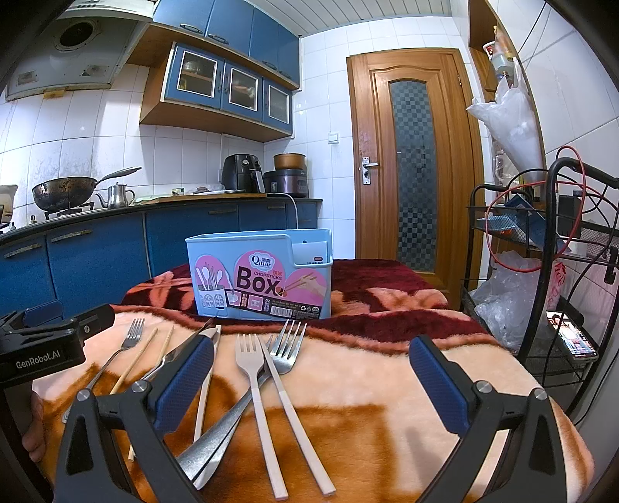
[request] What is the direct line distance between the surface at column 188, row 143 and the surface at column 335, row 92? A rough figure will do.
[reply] 110 centimeters
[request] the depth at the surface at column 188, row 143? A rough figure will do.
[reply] 120 centimeters
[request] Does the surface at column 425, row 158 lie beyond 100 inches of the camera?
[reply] no
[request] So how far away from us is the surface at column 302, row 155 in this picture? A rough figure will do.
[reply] 152 centimeters
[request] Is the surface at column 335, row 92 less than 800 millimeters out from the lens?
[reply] no
